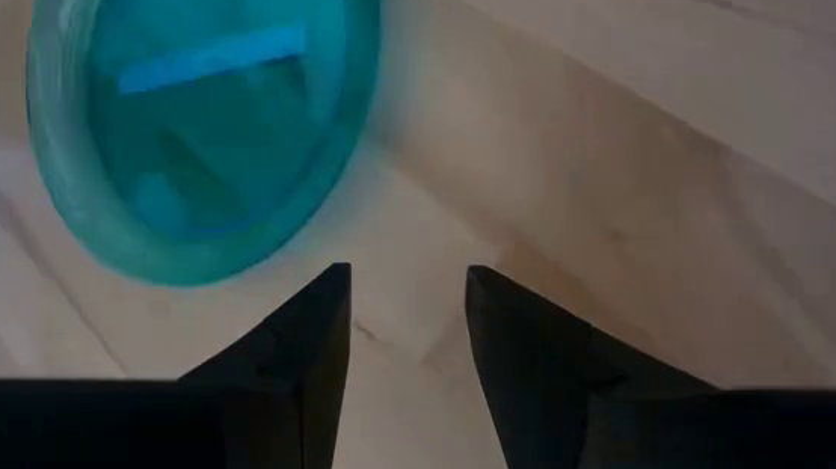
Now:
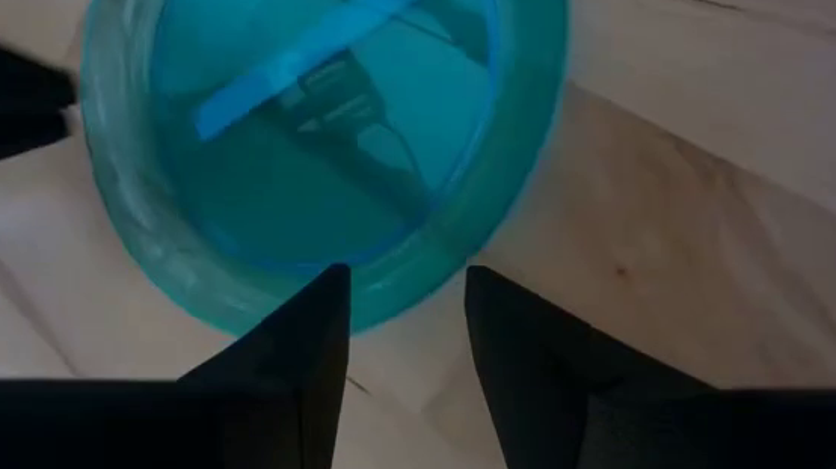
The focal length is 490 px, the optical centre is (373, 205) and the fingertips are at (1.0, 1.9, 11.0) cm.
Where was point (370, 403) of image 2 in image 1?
[374, 348]
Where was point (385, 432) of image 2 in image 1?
[387, 375]
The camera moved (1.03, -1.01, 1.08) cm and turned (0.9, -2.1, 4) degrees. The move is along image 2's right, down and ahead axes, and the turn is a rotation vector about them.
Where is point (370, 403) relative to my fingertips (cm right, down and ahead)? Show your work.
In image 1: (374, 348)
Lens distortion: small
With the camera's turn undone = (374, 348) rotated by (-0.9, 2.1, -4) degrees = (402, 356)
Parallax in y = 356 − 403 = -47 px
Pixels from centre = 356 − 205 = 151 px
Depth = (focal length × move down − pixels from centre × move ahead) ÷ parallax = (490 × (-1.01) − 151 × 1.08) ÷ (-47) = (-494.9 − 163.08) ÷ (-47) = -657.98 ÷ (-47) = 14.0 cm
Right of the camera = (x − centre x) × depth ÷ focal length = (370 − 373) × 14.0 ÷ 490 = -0.1 cm
Down from the camera = (y − centre y) × depth ÷ focal length = (403 − 205) × 14.0 ÷ 490 = 5.7 cm
Offset = (right, down, depth) − fingertips = (-0.1, 5.7, 14.0) − (1.0, 1.9, 11.0) = (-1.1, 3.8, 3.0) cm
Would the fingertips close on that exact spot? no
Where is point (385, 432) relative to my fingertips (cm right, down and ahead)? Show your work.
In image 1: (387, 375)
Lens distortion: small
With the camera's turn undone = (387, 375) rotated by (-0.9, 2.1, -4) degrees = (417, 382)
Parallax in y = 382 − 432 = -50 px
Pixels from centre = 382 − 205 = 177 px
Depth = (focal length × move down − pixels from centre × move ahead) ÷ parallax = (490 × (-1.01) − 177 × 1.08) ÷ (-50) = (-494.9 − 191.16) ÷ (-50) = -686.06 ÷ (-50) = 13.7 cm
Right of the camera = (x − centre x) × depth ÷ focal length = (385 − 373) × 13.7 ÷ 490 = 0.3 cm
Down from the camera = (y − centre y) × depth ÷ focal length = (432 − 205) × 13.7 ÷ 490 = 6.3 cm
Offset = (right, down, depth) − fingertips = (0.3, 6.3, 13.7) − (1.0, 1.9, 11.0) = (-0.7, 4.4, 2.7) cm
Would the fingertips close on that exact spot? no
